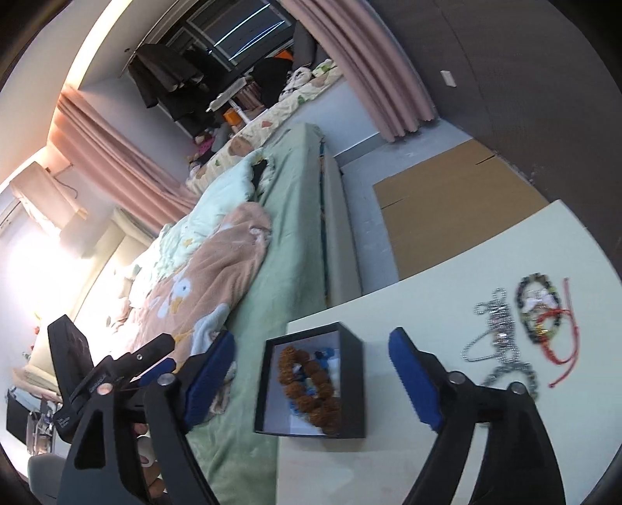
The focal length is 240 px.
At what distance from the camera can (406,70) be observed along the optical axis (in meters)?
1.00

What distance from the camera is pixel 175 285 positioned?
55.3cm

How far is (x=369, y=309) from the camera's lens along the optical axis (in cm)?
29.6

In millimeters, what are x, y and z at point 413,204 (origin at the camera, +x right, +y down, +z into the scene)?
(470, -284, 1005)

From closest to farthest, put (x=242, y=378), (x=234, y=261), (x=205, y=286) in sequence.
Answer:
(x=242, y=378)
(x=205, y=286)
(x=234, y=261)

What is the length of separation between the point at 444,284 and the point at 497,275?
0.219 ft

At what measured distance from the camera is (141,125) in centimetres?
156.1

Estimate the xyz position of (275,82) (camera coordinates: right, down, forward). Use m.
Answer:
(-0.277, -1.449, 1.467)

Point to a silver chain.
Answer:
(502, 342)

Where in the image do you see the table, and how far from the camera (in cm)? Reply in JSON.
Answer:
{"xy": [447, 280], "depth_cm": 24.7}

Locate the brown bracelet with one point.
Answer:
[311, 385]

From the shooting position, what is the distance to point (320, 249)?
626 millimetres

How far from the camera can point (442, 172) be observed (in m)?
0.99

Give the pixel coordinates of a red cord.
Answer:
[566,338]

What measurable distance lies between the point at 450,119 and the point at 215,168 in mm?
1755

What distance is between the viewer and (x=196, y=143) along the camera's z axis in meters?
2.18

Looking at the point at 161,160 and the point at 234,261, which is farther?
the point at 161,160

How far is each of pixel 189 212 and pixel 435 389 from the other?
85.57 inches

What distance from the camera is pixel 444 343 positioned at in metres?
0.21

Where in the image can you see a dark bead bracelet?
(539, 307)

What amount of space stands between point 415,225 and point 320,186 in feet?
1.42

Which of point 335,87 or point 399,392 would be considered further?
point 335,87
